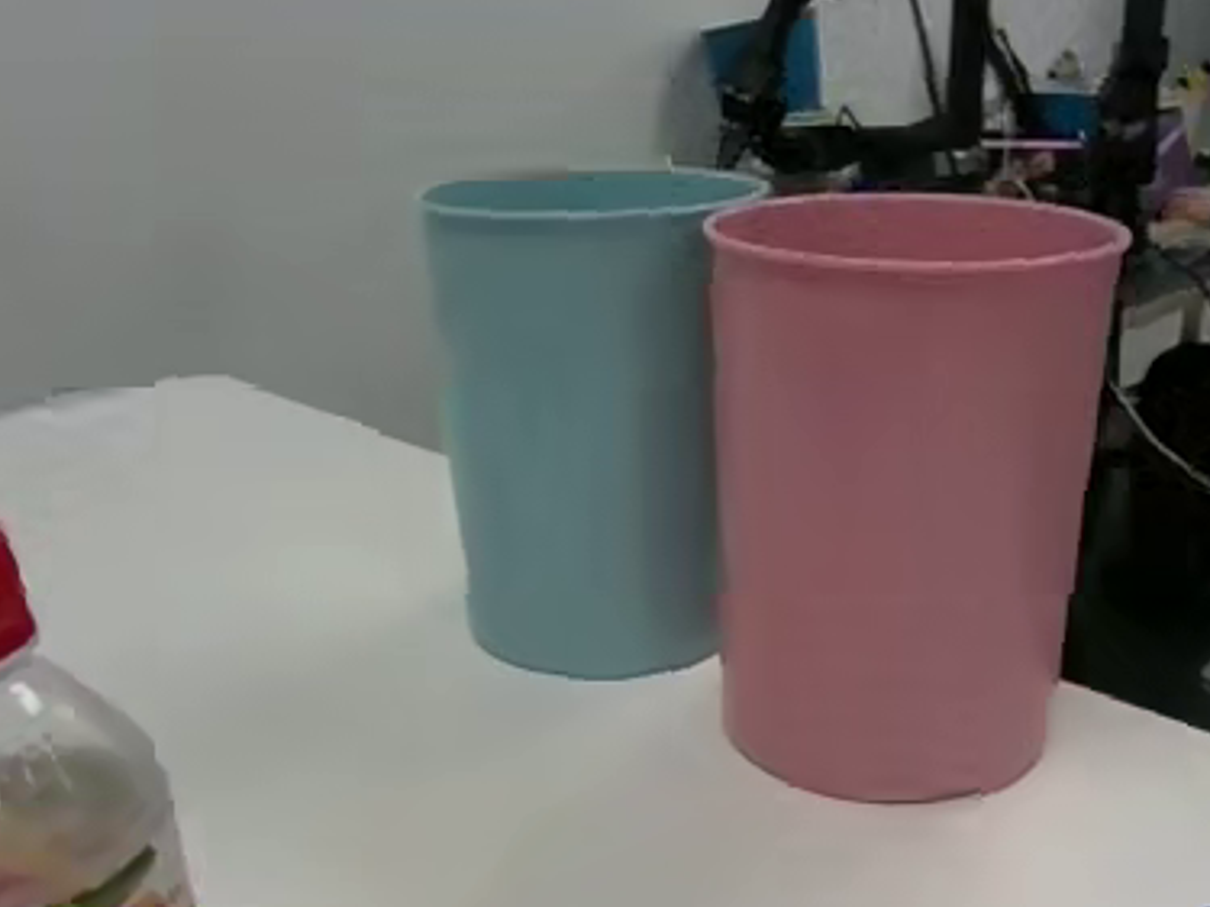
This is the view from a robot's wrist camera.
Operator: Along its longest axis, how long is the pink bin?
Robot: 0.265 metres
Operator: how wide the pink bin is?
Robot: 0.141 metres
